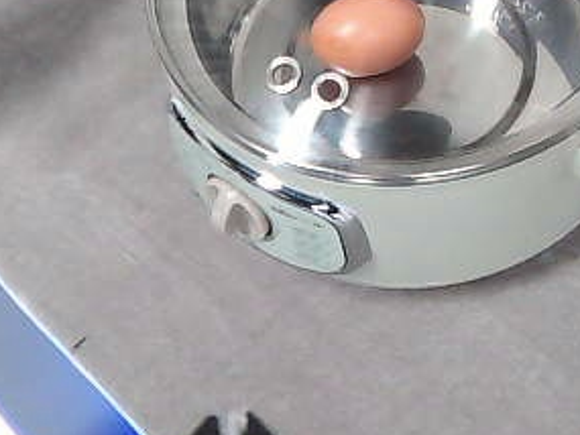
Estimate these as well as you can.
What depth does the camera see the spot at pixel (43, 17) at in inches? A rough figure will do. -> 24
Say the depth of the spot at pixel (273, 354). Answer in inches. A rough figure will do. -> 19
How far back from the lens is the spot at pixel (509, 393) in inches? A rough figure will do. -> 19
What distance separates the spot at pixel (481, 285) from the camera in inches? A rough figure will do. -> 20
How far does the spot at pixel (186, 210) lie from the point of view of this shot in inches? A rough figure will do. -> 21
